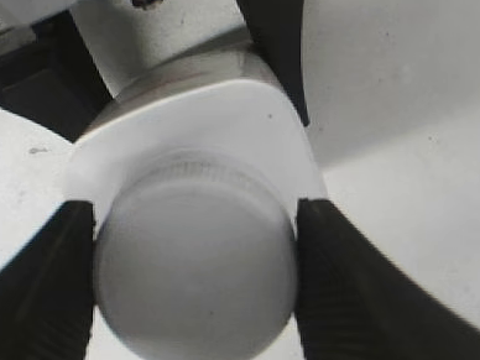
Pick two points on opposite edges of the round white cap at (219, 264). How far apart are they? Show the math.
True size ~ 3.5 cm
Edges: (95, 264), (296, 264)
Apparent size = 296 - 95 = 201 px
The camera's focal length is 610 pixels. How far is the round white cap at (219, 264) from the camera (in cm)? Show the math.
Depth = focal length * true size / apparent size = 610 * 3.5 / 201 = 10.6 cm
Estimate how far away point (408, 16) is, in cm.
21.9
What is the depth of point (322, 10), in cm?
22.2
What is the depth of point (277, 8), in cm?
17.8
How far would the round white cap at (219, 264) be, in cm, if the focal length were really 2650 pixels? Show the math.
Depth = focal length * true size / apparent size = 2650 * 3.5 / 201 = 46.1 cm
